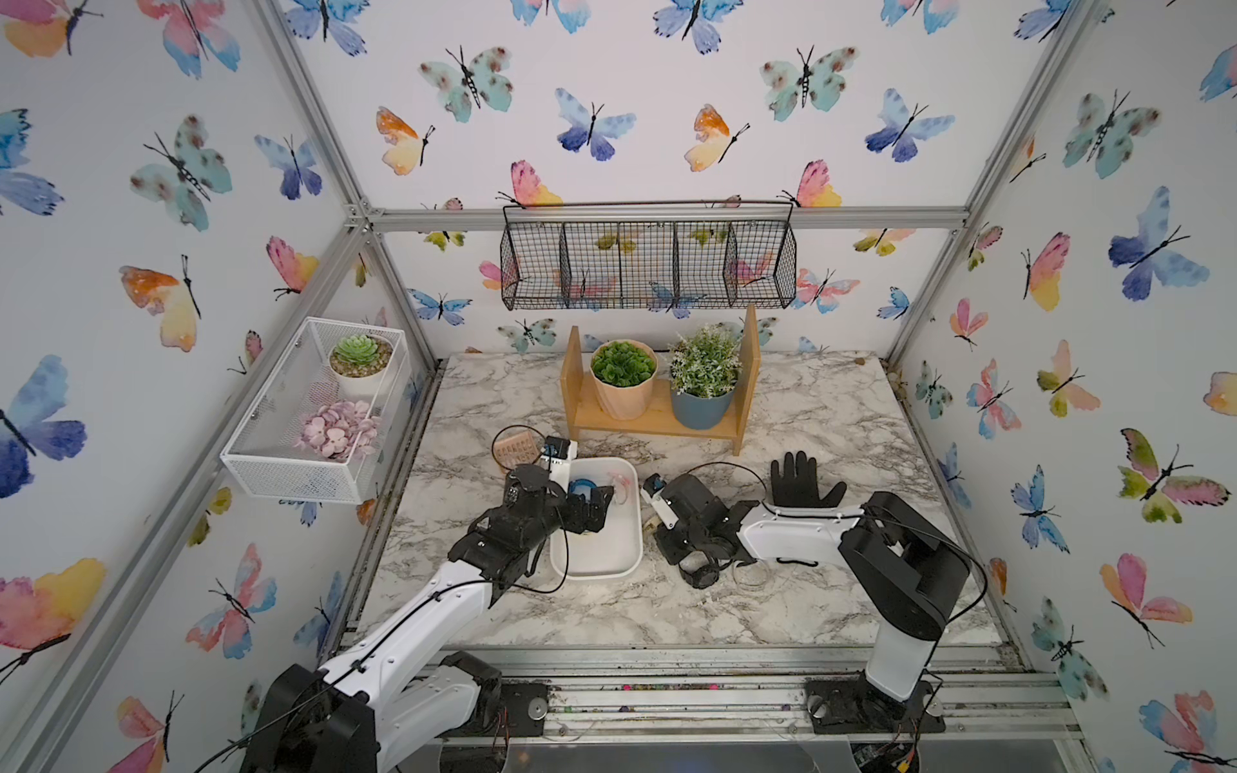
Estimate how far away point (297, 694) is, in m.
0.41
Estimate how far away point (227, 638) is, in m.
0.66
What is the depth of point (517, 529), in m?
0.62
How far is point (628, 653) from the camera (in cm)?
82.6
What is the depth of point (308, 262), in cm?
83.5
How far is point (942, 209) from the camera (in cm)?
95.4
